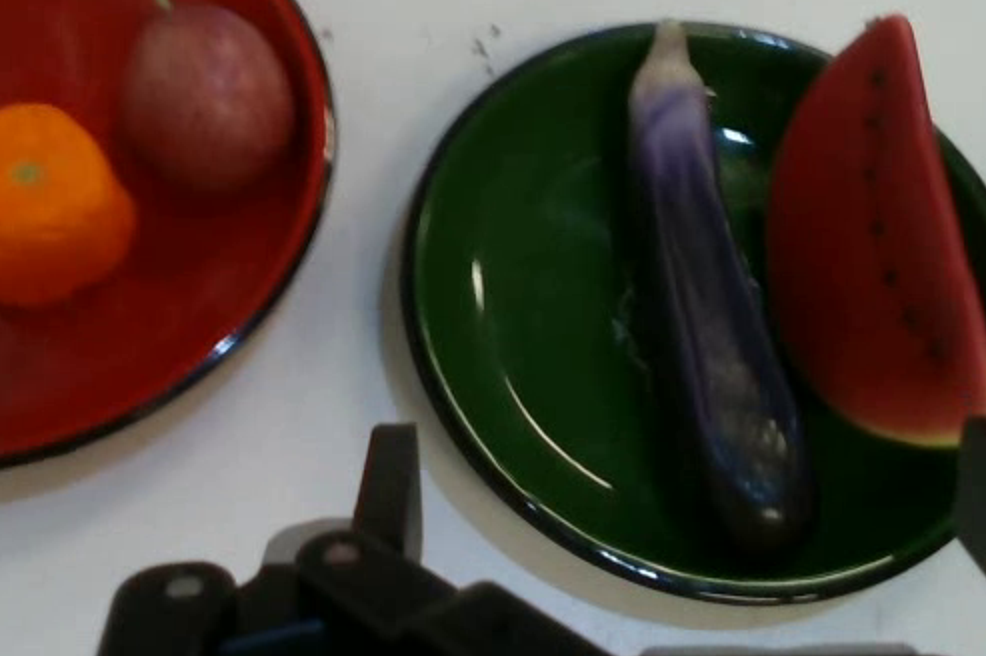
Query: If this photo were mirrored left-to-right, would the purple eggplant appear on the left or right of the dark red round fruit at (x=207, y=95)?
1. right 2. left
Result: 2. left
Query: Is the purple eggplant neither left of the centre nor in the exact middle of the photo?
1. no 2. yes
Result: 2. yes
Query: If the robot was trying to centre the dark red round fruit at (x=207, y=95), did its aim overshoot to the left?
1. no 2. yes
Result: 1. no
